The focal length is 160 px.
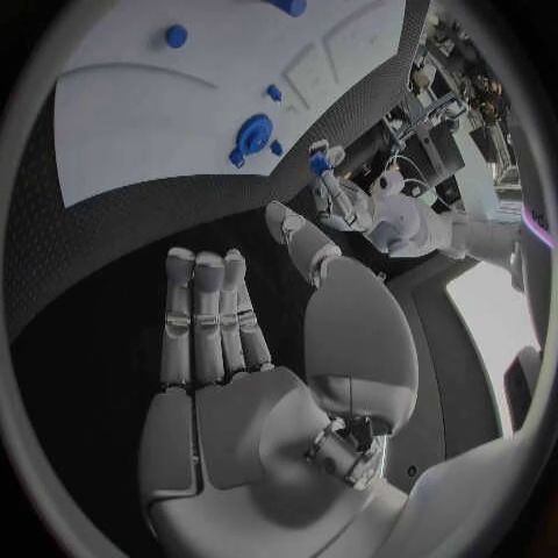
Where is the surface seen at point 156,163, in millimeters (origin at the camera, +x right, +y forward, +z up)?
(-134, 129, 105)

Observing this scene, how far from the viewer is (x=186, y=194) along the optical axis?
221mm

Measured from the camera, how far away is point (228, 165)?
231 mm

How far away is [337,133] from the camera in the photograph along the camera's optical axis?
37.4cm

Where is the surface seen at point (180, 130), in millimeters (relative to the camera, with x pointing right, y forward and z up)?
(-99, 119, 126)

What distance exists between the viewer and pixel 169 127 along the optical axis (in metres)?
0.106

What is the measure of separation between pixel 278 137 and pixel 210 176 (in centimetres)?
13.8

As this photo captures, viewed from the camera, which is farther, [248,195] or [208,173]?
[248,195]

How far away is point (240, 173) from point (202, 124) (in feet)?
0.486

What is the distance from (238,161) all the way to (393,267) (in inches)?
127.33

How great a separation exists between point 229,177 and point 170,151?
148 mm

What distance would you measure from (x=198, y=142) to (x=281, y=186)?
396mm

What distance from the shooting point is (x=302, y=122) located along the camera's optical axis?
245mm

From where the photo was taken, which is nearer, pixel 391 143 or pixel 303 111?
pixel 303 111

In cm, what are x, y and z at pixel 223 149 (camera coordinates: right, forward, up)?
(-7.3, 19.1, 15.1)

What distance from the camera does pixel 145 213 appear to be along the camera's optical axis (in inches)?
6.94

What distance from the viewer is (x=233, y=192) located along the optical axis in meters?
0.331

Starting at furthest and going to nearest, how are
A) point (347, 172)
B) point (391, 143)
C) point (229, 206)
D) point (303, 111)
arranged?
point (347, 172), point (391, 143), point (229, 206), point (303, 111)

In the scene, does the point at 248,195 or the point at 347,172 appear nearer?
the point at 248,195

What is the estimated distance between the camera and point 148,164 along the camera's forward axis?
0.395 feet

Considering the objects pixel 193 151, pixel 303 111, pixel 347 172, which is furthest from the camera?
pixel 347 172

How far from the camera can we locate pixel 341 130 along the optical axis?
370mm

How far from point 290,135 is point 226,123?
163mm
